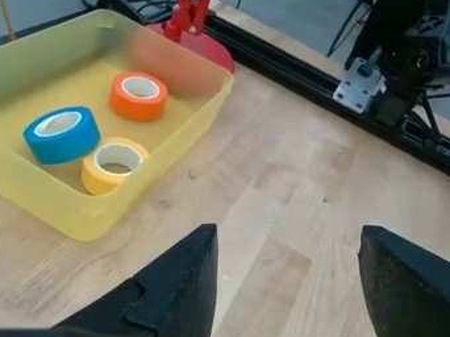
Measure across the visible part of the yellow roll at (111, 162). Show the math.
Physical size: about 6.2 cm
Edge pixels: (85, 187), (133, 142)
Size in pixels = sqrt((133 - 85)^2 + (187 - 142)^2) = 66 px
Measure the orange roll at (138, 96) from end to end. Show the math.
Physical size: about 5.9 cm
Edge pixels: (112, 90), (165, 103)
Size in pixels = sqrt((165 - 112)^2 + (103 - 90)^2) = 55 px
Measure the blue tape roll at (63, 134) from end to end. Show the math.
Physical size: about 5.8 cm
Edge pixels: (30, 148), (95, 123)
Size in pixels = sqrt((95 - 30)^2 + (148 - 123)^2) = 70 px
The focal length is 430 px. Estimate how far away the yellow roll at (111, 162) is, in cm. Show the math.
Distance = focal length * physical size / size in pixels = 430 * 6.2 / 66 = 40.4 cm
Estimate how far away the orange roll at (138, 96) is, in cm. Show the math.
Distance = focal length * physical size / size in pixels = 430 * 5.9 / 55 = 46.1 cm
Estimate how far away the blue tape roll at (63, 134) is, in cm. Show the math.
Distance = focal length * physical size / size in pixels = 430 * 5.8 / 70 = 35.6 cm
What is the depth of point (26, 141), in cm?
37.5
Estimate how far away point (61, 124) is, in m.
0.389
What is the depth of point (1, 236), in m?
0.329
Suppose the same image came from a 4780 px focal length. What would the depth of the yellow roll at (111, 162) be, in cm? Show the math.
Distance = focal length * physical size / size in pixels = 4780 * 6.2 / 66 = 449.0 cm
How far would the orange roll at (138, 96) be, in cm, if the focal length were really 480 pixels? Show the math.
Distance = focal length * physical size / size in pixels = 480 * 5.9 / 55 = 51.5 cm
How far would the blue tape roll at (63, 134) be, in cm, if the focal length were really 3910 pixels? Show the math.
Distance = focal length * physical size / size in pixels = 3910 * 5.8 / 70 = 324.0 cm
